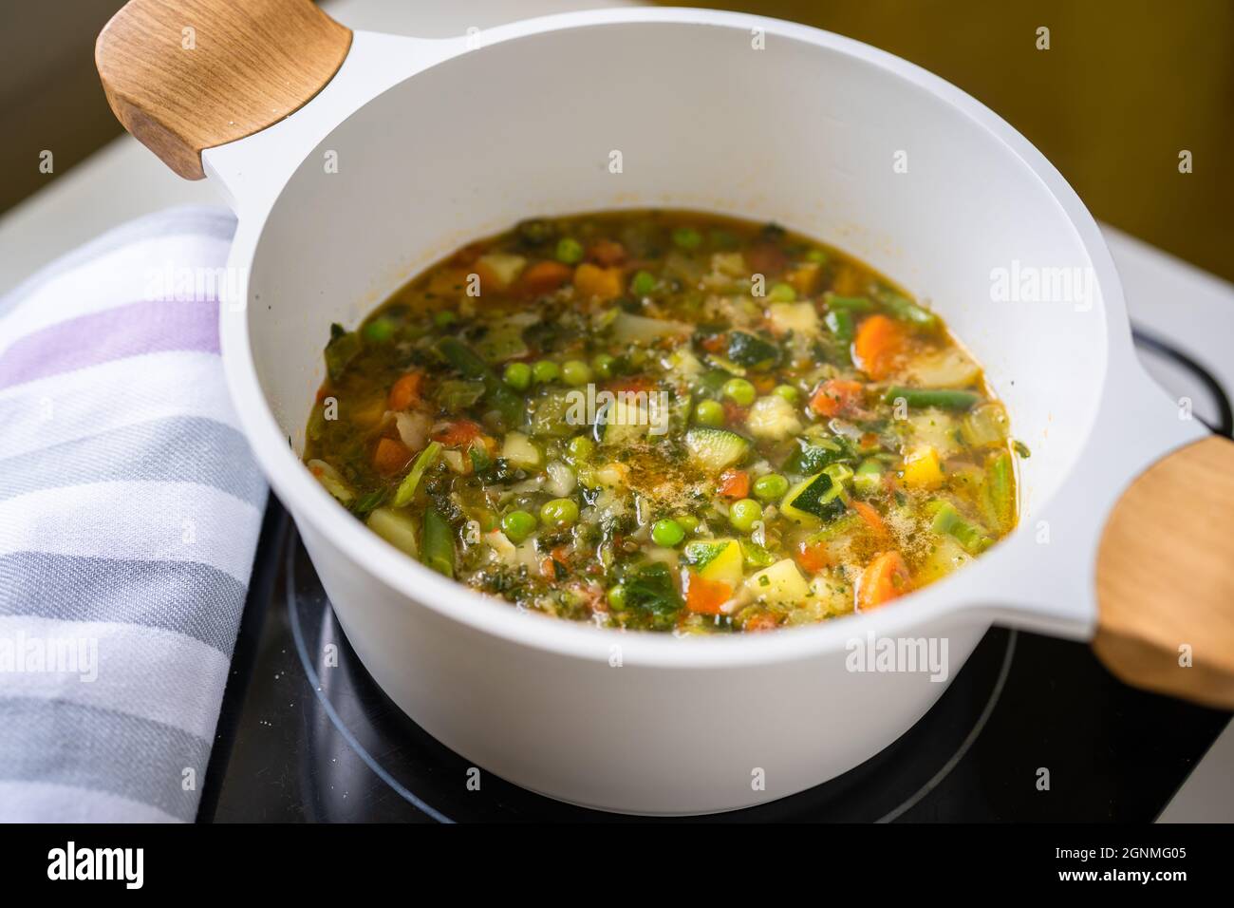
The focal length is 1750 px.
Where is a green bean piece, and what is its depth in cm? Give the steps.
Position in the image: (932, 397)
Endpoints: (884, 394), (980, 399)
Span in pixels = sqrt((980 - 884)^2 + (399 - 394)^2) = 96 px
Actual span: about 2.8 cm
Depth = focal length * actual span / span in pixels = 1750 * 2.8 / 96 = 51.0 cm
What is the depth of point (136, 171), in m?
0.627
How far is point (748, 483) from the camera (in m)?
0.477
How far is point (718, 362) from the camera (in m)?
0.514
